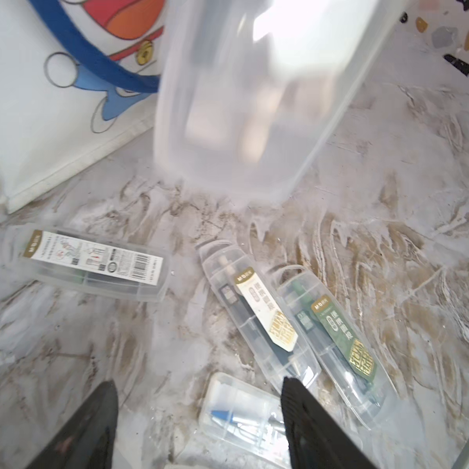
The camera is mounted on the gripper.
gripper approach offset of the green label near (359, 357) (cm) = 10
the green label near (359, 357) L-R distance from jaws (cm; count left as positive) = -13
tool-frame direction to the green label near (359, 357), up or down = down
